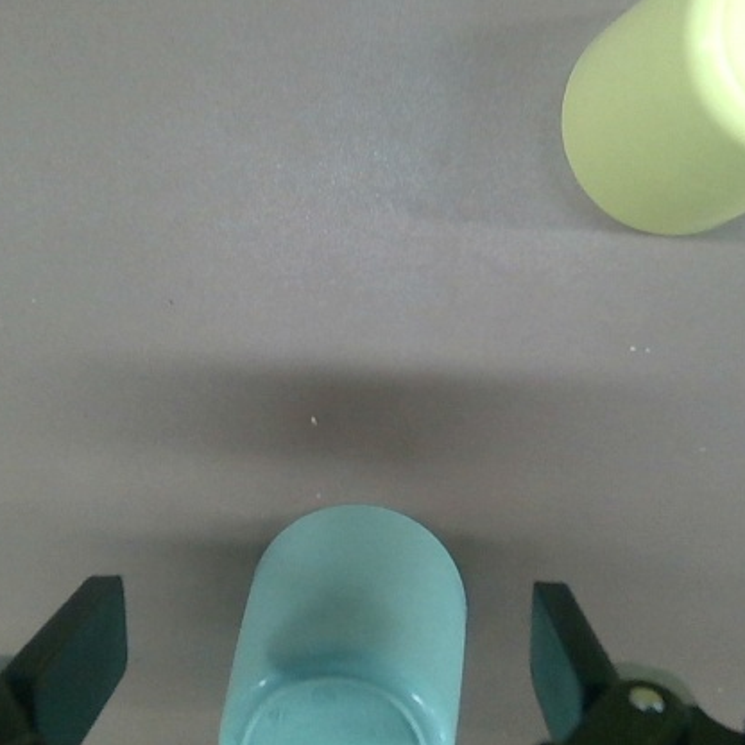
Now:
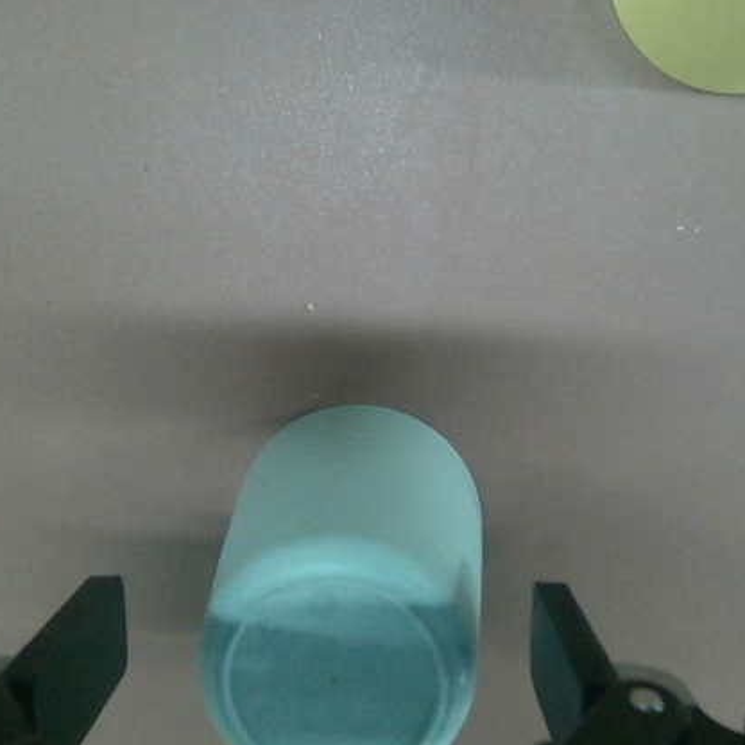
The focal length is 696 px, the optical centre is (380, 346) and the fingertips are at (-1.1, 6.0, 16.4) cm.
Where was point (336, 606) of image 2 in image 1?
[336, 700]
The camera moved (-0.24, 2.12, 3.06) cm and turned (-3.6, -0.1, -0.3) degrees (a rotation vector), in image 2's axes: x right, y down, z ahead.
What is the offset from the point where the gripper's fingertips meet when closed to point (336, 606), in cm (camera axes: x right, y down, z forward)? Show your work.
In image 1: (336, 700)
Lens distortion: too large to triangulate
Depth: about 13.1 cm
Right of the camera = (x - centre x) * depth / focal length = (336 - 380) * 13.1 / 696 = -0.8 cm
Down from the camera = (y - centre y) * depth / focal length = (606 - 346) * 13.1 / 696 = 4.9 cm
From the fingertips = (right, down, depth) - fingertips = (-0.8, 4.9, 13.1) - (-1.1, 6.0, 16.4) = (0.3, -1.1, -3.3) cm
Between the fingers? maybe
